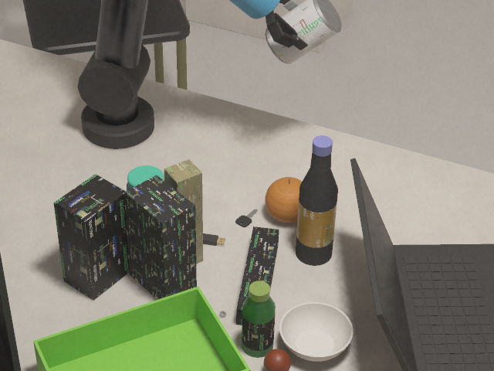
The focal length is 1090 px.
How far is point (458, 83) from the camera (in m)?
3.663
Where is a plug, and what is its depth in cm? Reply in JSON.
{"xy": [212, 239], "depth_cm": 179.0}
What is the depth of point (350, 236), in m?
1.818
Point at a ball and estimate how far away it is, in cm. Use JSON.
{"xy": [277, 360], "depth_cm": 156.1}
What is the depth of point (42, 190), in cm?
189.2
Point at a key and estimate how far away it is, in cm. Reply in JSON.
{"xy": [245, 219], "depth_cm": 184.1}
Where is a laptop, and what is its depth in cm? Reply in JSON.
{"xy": [429, 295], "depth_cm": 169.8}
